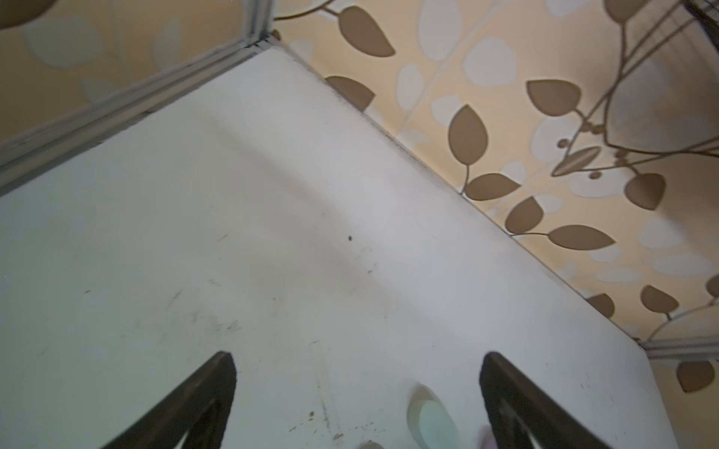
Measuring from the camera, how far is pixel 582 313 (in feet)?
1.911

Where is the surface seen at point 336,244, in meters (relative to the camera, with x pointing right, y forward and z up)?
(-0.030, 0.335, -0.026)

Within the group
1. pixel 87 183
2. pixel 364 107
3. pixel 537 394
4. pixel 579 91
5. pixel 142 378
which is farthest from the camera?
pixel 364 107

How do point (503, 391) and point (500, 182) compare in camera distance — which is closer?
point (503, 391)

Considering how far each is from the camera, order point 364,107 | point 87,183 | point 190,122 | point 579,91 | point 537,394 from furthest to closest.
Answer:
point 364,107, point 579,91, point 190,122, point 87,183, point 537,394

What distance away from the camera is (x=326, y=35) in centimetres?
45.5

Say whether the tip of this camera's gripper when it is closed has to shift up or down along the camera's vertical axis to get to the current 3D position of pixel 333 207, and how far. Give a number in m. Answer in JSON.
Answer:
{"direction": "up", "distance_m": 0.073}

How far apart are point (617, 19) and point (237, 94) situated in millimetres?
515

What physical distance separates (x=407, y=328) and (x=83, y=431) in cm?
30.1

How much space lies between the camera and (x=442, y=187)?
0.513 meters

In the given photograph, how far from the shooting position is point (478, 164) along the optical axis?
0.516 meters

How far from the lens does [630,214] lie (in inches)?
18.80

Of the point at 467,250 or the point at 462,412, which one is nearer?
the point at 462,412

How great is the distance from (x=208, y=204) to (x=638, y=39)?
573mm

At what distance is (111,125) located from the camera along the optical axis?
0.287m

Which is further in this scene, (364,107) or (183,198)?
(364,107)

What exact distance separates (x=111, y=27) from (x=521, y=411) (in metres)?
0.449

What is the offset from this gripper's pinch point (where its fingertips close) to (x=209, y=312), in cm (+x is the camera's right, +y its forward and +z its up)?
(-14.0, 14.1, -2.7)

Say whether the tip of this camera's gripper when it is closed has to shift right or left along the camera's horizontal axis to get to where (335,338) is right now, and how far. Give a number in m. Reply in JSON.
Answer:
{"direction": "left", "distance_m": 0.026}

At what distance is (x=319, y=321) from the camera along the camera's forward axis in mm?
281

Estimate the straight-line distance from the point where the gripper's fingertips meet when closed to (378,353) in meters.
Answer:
0.225

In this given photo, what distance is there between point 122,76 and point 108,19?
66mm

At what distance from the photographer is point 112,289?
0.209 meters

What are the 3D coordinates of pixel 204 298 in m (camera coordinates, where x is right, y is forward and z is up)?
(-0.147, 0.238, -0.066)

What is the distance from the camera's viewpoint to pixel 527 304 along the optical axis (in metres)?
0.491

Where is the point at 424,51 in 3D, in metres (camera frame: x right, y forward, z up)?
(0.109, 0.419, 0.270)

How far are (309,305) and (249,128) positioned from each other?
239mm
